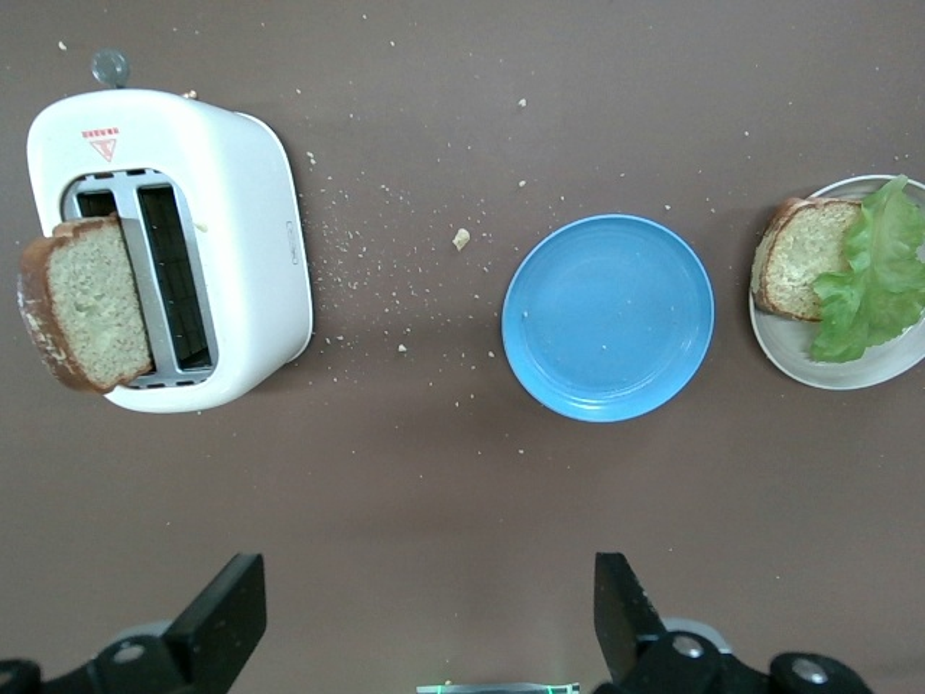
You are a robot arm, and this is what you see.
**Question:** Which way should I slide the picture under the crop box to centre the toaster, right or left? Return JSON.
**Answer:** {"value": "right"}

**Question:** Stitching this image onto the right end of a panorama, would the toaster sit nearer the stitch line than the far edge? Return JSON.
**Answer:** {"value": "yes"}

